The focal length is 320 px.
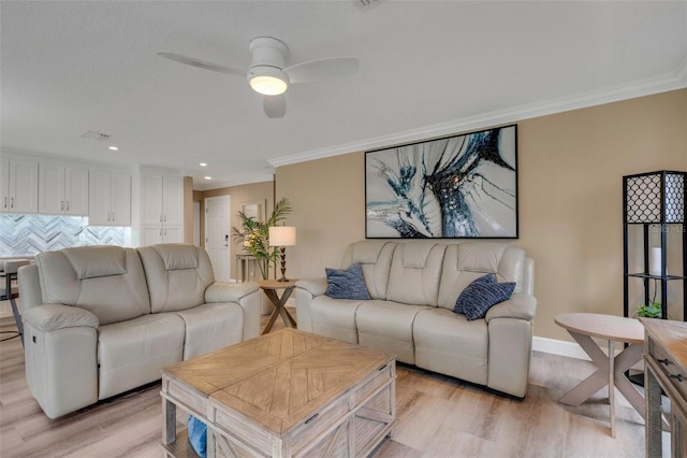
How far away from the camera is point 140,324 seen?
2434 mm

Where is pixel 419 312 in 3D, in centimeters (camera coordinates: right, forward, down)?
(64, 270, 70)

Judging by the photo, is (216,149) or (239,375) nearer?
(239,375)

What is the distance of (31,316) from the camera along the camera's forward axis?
2.07 m

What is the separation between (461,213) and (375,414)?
2.28 meters

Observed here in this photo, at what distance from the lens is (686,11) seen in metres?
1.72

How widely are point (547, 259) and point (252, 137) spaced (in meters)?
3.48

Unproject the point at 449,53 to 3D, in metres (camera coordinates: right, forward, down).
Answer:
(0.70, 2.10, -1.16)

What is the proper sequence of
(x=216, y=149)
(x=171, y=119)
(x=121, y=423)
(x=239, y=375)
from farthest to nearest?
(x=216, y=149) → (x=171, y=119) → (x=121, y=423) → (x=239, y=375)

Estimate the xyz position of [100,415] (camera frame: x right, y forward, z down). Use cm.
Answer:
(-157, 206, 121)

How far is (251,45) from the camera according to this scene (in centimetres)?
195

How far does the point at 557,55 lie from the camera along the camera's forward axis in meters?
2.15

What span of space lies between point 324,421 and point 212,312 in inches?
71.4

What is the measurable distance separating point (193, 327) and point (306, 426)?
1.73 meters

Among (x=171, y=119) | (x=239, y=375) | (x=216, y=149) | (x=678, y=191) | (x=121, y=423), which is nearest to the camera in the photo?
(x=239, y=375)

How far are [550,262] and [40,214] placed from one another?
6635mm

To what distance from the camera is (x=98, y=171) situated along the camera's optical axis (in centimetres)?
524

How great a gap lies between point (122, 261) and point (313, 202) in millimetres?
2489

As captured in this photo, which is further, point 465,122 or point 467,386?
point 465,122

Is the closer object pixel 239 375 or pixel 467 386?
pixel 239 375

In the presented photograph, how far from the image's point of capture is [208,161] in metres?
5.18

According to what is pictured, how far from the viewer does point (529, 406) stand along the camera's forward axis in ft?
6.95

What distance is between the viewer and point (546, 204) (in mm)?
3002
